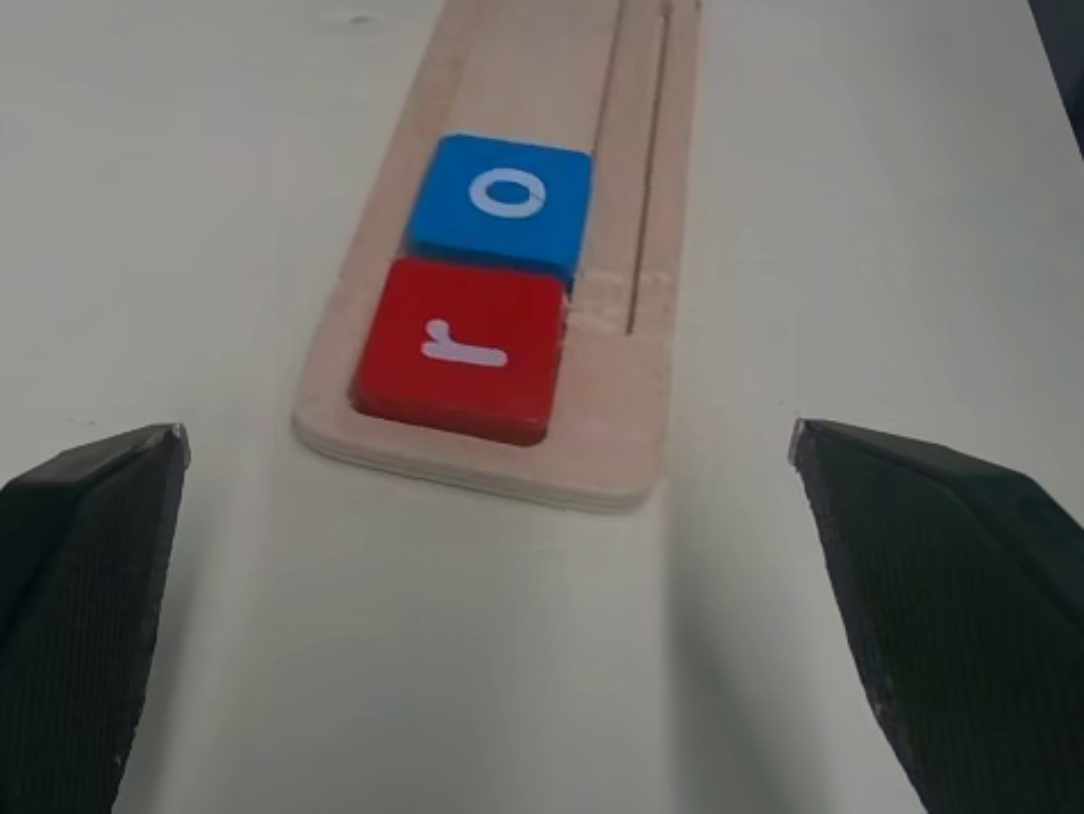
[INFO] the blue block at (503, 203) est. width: 0.032m
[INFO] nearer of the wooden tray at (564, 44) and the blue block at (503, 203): The blue block
